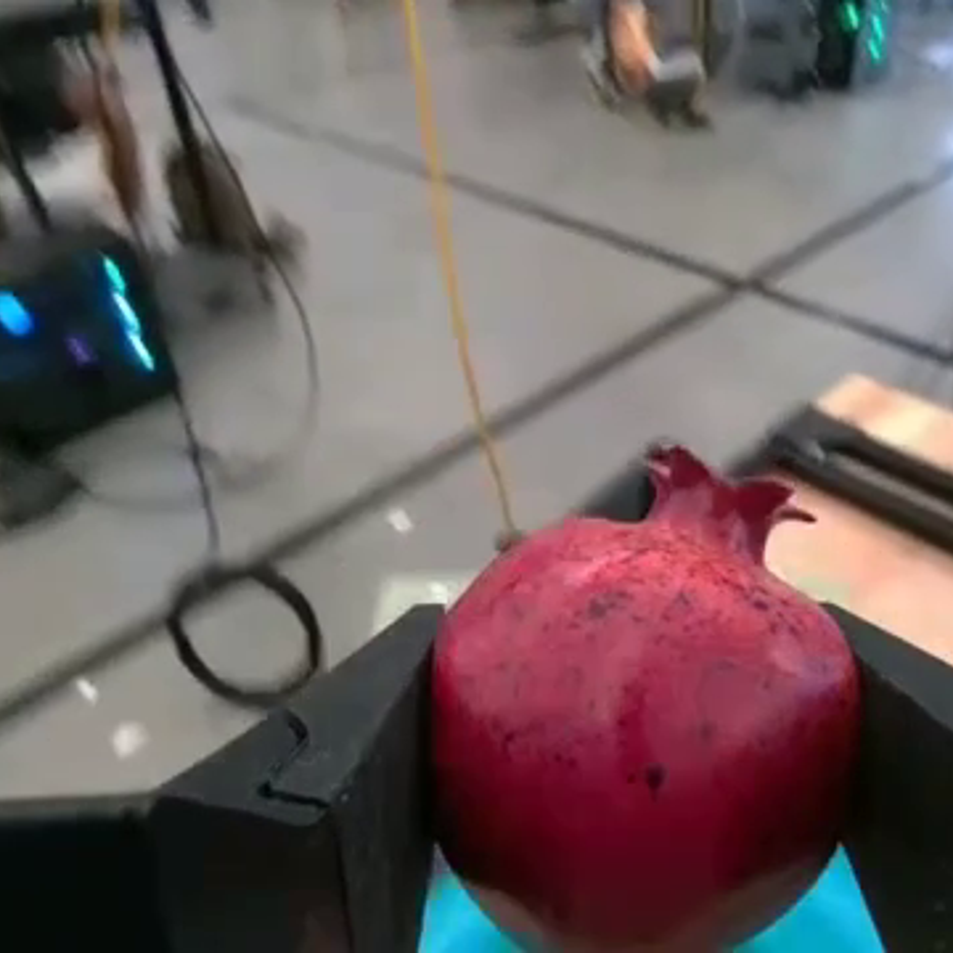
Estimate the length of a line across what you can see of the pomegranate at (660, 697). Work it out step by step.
Physical size ≈ 4.3 cm
Edge pixels: (430, 697), (859, 697)
Size in the image = 859 − 430 = 429 px
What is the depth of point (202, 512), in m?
2.047
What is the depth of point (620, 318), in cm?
279.7
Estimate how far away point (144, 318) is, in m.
2.324
